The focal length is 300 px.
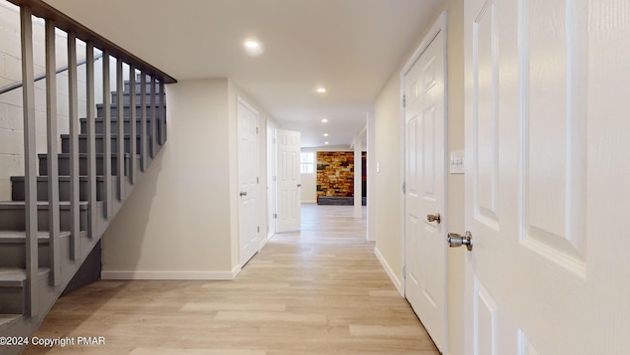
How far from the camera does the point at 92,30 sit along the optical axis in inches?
82.9

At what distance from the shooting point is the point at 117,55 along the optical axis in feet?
8.11

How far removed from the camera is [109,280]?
3.15 metres

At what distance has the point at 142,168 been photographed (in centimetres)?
284

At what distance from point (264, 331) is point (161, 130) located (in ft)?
7.40

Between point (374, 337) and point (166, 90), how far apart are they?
3.08m

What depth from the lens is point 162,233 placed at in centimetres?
318

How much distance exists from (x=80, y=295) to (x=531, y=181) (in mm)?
3584

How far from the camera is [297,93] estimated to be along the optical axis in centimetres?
374

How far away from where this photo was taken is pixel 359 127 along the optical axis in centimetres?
640

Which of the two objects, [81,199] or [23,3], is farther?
[81,199]

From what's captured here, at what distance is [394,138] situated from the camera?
2.97 metres

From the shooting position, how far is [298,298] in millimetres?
2627

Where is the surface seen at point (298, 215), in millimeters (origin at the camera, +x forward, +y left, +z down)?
(5979, 333, 765)

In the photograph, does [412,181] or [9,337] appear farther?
[412,181]

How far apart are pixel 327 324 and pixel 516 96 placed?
206 centimetres

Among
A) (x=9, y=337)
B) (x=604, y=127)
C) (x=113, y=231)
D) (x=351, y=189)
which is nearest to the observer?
(x=604, y=127)

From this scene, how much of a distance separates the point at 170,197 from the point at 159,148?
529mm

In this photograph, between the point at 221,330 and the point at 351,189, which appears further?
the point at 351,189

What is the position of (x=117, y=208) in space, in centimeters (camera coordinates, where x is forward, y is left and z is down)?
(246, 164, 26)

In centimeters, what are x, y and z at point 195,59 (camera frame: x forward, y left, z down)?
(261, 106, -104)

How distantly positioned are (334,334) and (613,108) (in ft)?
6.87

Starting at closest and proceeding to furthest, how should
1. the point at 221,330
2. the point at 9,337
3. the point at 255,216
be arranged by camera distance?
the point at 9,337
the point at 221,330
the point at 255,216
